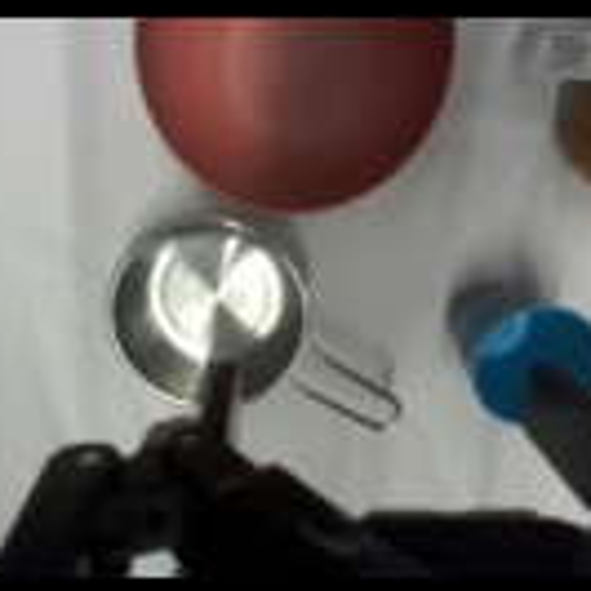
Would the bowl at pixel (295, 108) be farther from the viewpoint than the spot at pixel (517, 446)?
Nope.
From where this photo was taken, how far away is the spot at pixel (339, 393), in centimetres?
42.3 cm.
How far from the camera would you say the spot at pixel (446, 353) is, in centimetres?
41.2 cm.
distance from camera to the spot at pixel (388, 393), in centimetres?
41.7 cm.
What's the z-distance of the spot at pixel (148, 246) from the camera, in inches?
14.0 in.
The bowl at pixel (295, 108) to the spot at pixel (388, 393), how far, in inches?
8.7 in.
